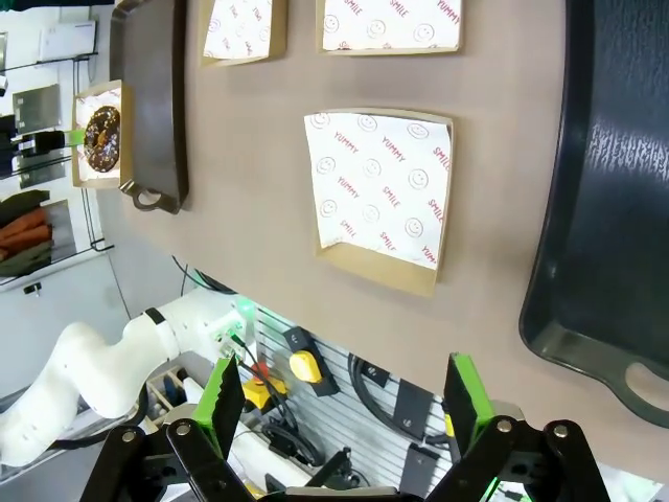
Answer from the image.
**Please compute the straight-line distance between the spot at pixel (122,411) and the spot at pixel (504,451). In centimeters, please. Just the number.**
72.0

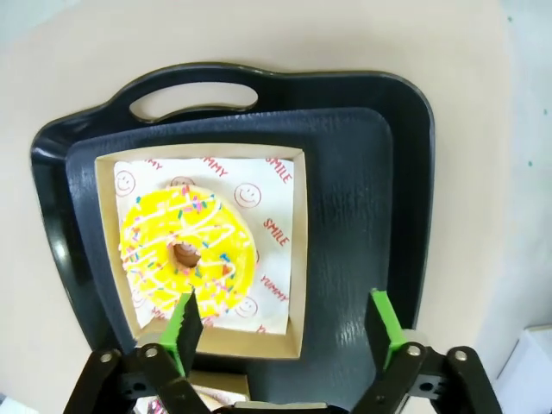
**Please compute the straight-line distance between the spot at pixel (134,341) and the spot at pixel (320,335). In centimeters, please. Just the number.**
17.7

